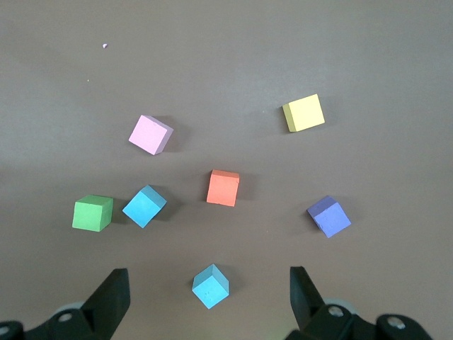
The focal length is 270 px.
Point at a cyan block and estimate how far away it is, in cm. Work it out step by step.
Pixel: (211, 285)
Opposite edges: (199, 272), (221, 299)
Apparent span = √((221 - 199)² + (299 - 272)²) = 35 px
Real span ≈ 7.9 cm
Distance = focal length · real span / apparent span = 270 · 7.9 / 35 = 60.9 cm
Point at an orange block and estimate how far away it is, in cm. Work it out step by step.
Pixel: (224, 183)
Opposite edges: (209, 185), (236, 190)
Apparent span = √((236 - 209)² + (190 - 185)²) = 27 px
Real span ≈ 5.6 cm
Distance = focal length · real span / apparent span = 270 · 5.6 / 27 = 56.0 cm
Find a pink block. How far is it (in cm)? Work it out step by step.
Pixel: (151, 134)
Opposite edges: (143, 148), (158, 121)
Apparent span = √((158 - 143)² + (148 - 121)²) = 31 px
Real span ≈ 6.3 cm
Distance = focal length · real span / apparent span = 270 · 6.3 / 31 = 54.9 cm
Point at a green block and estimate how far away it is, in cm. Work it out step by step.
Pixel: (93, 209)
Opposite edges: (90, 230), (95, 195)
Apparent span = √((95 - 90)² + (230 - 195)²) = 35 px
Real span ≈ 7.9 cm
Distance = focal length · real span / apparent span = 270 · 7.9 / 35 = 60.9 cm
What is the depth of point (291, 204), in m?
0.637
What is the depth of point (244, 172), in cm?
62.5
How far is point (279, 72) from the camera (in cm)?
59.0
